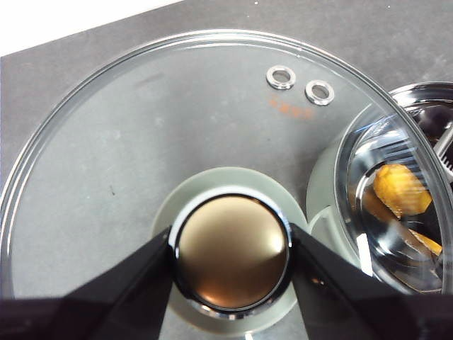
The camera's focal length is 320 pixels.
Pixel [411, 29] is 0.000 meters above the table.
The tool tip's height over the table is 0.311 meters.
